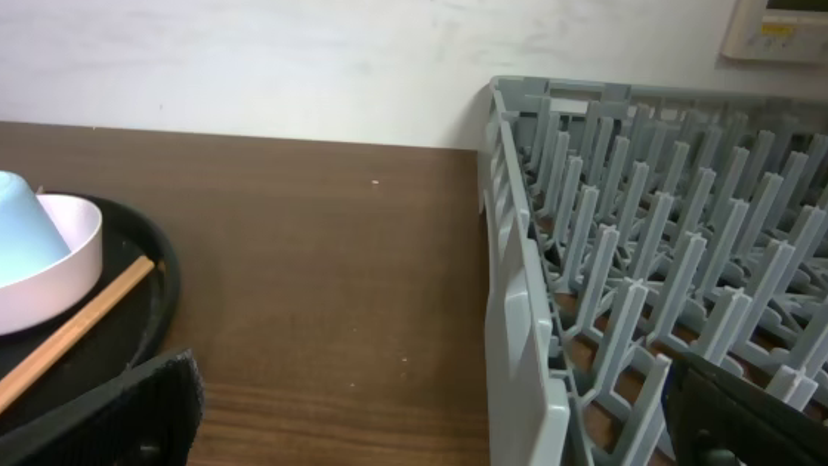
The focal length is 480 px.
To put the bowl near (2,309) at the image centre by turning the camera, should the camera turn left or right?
Left
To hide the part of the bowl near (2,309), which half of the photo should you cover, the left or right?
Left
